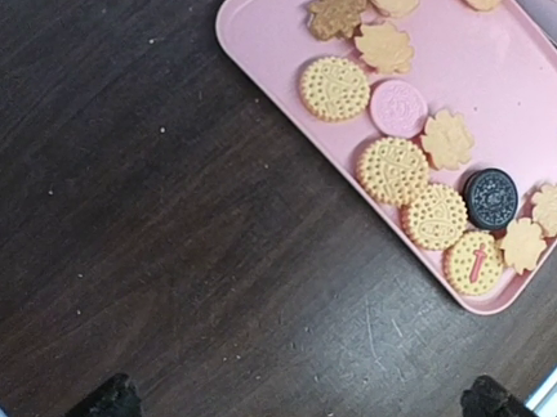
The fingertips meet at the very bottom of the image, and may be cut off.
vertical distance from gripper axis to the pink tray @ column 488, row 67 (tool frame)?

Up: 3.8cm.

vertical distance from gripper axis to the pale pink round cookie (tool frame)?

Up: 1.3cm.

Is the gripper going to be short of the pink tray even after moving 63cm in the direction it points? Write 1 for yes and 0 for no.

0

On which side, left or right, of the fingers is the pink tray?

Right.

